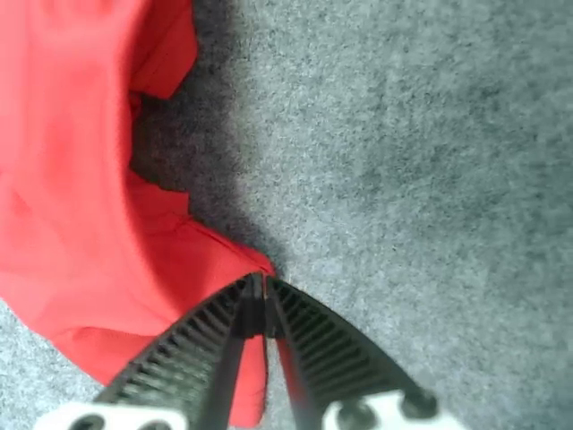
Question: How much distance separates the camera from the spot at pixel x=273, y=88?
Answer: approximately 18.4 cm

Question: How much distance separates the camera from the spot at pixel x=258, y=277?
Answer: approximately 13.0 cm

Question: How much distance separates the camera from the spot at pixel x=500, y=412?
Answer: approximately 17.7 cm

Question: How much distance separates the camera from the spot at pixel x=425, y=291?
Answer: approximately 17.9 cm

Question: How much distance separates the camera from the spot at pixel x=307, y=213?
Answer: approximately 18.7 cm

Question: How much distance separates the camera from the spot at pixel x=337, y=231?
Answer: approximately 18.5 cm

